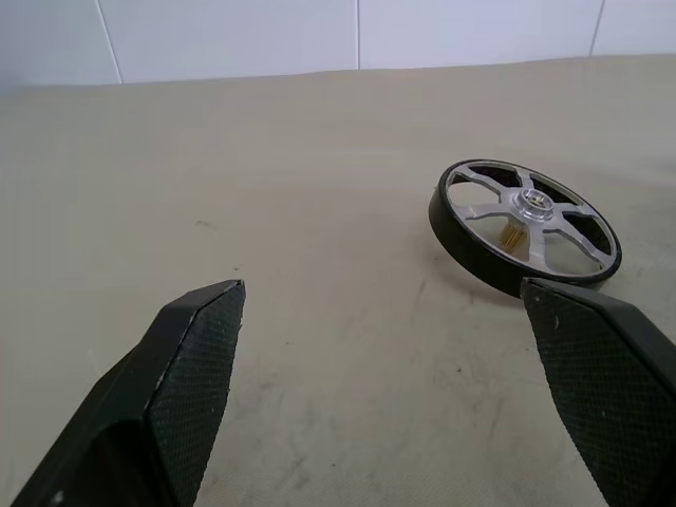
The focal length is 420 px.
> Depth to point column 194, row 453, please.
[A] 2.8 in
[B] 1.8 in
A
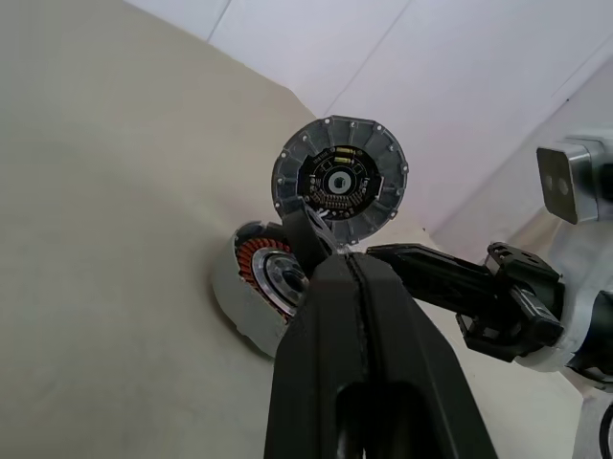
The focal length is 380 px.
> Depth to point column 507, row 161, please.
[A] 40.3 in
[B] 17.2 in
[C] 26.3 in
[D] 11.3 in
A
